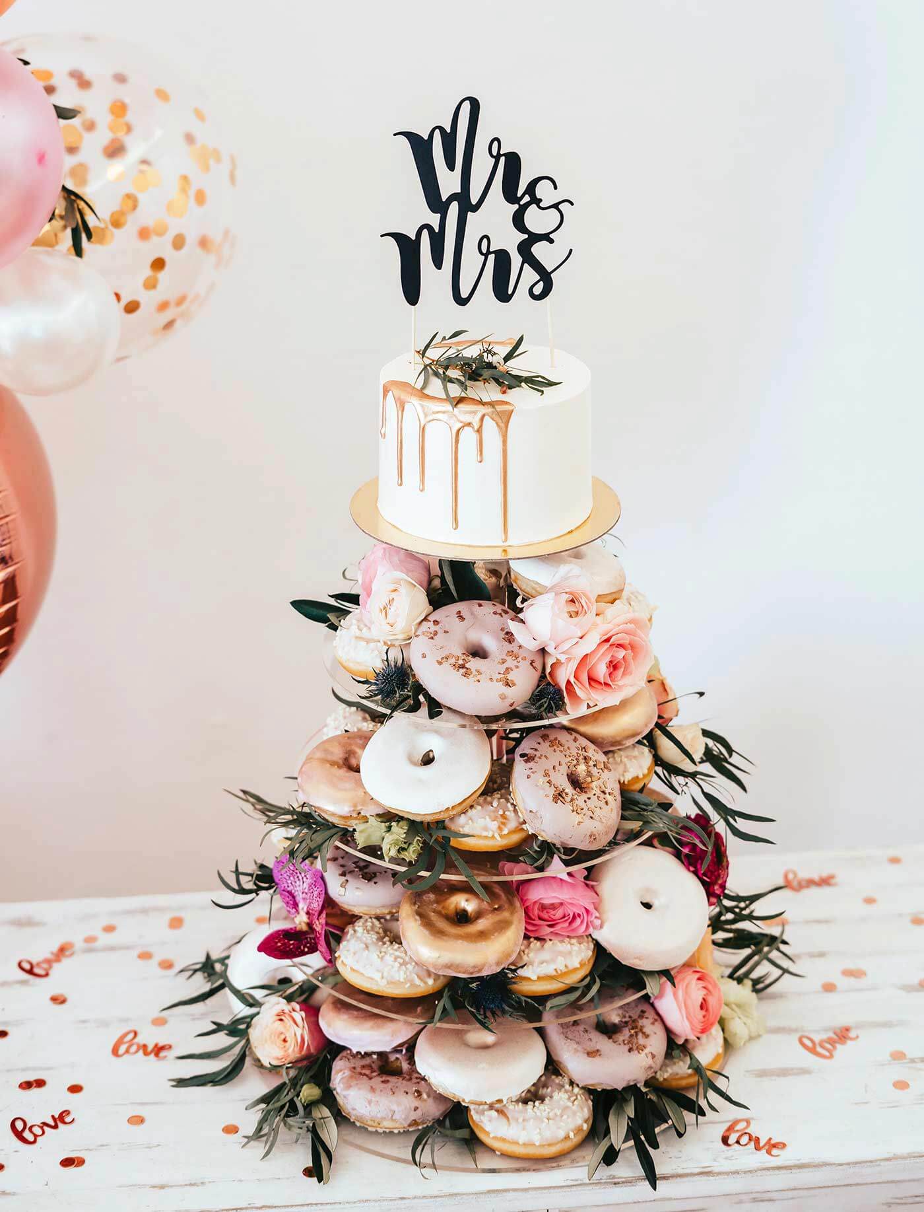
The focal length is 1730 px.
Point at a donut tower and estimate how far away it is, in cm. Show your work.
Position in the image: (494, 811)
Edges: (458, 113), (494, 1153)
Apparent size = √((494 − 458)² + (1153 − 113)²) = 1041 px
True size ≈ 71.4 cm
Distance = focal length × true size / apparent size = 1730 × 71.4 / 1041 = 118.7 cm
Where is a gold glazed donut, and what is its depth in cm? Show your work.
Position in the image: (462, 928)
Edges: (400, 926), (522, 930)
Apparent size = √((522 − 400)² + (930 − 926)²) = 122 px
True size ≈ 8.2 cm
Distance = focal length × true size / apparent size = 1730 × 8.2 / 122 = 116.3 cm
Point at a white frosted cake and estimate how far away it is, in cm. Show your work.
Position in the image: (487, 455)
Edges: (381, 464), (589, 445)
Apparent size = √((589 − 381)² + (464 − 445)²) = 209 px
True size ≈ 13.7 cm
Distance = focal length × true size / apparent size = 1730 × 13.7 / 209 = 113.4 cm
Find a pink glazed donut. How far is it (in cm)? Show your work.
Position in the image: (474, 660)
Edges: (418, 627), (532, 691)
Apparent size = √((532 − 418)² + (691 − 627)²) = 131 px
True size ≈ 8.5 cm
Distance = focal length × true size / apparent size = 1730 × 8.5 / 131 = 112.3 cm
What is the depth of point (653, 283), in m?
1.540
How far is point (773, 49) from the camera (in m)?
1.469
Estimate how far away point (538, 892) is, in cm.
117.5
